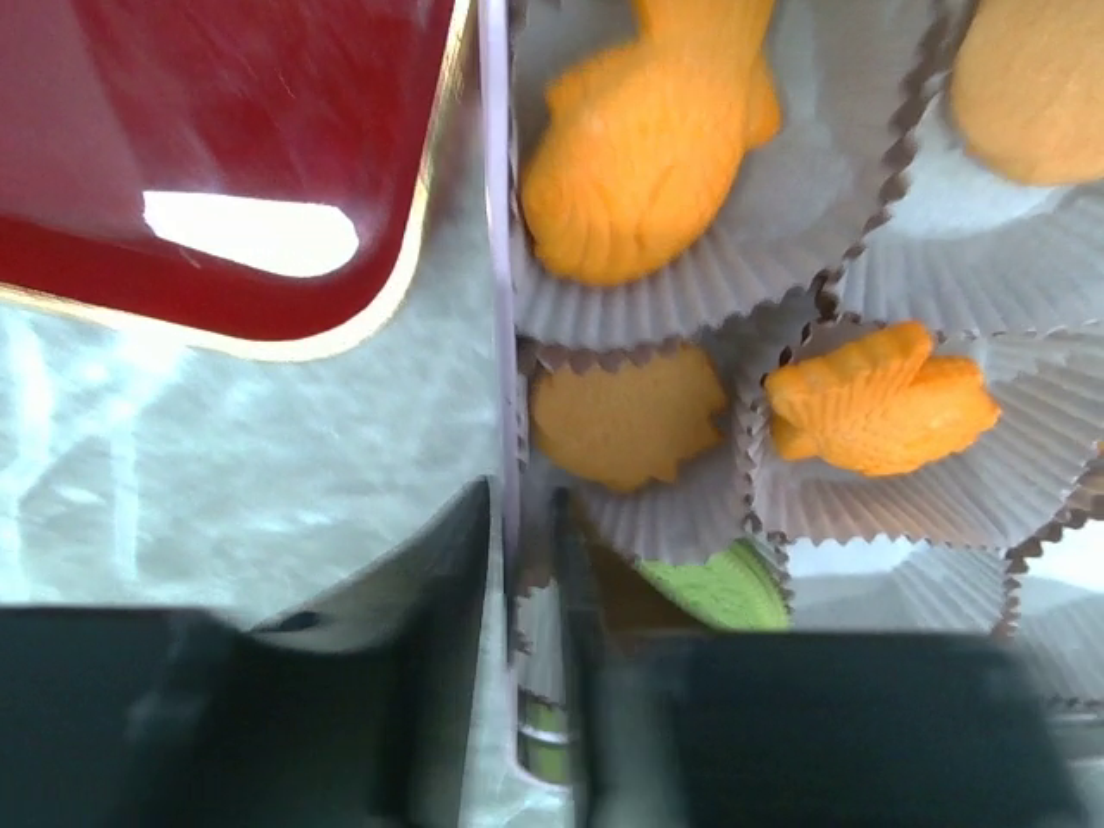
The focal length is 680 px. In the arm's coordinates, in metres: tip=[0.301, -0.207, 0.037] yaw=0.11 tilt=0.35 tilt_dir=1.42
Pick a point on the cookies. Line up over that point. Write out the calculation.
Cookies: pixel (647, 138)
Spot straight below the gripper: (522, 498)
Offset right in the picture ~ 0.021 m
Offset up in the picture ~ 0.075 m
Picture right, in the arm's axes = (cos(yaw), sin(yaw)) = (cos(0.11), sin(0.11)) = (0.994, 0.110)
Picture up, in the arm's axes = (-sin(yaw), cos(yaw)) = (-0.110, 0.994)
Move = offset right * picture right + offset up * picture up = 0.021 * (0.994, 0.110) + 0.075 * (-0.110, 0.994) = (0.013, 0.077) m
Target = tip + move = (0.301, -0.207) + (0.013, 0.077) = (0.314, -0.130) m
Length of the move = sqrt(0.013**2 + 0.077**2) = 0.078 m
Lined up already (within 0.02 m)? 0.078 >= 0.02, so no
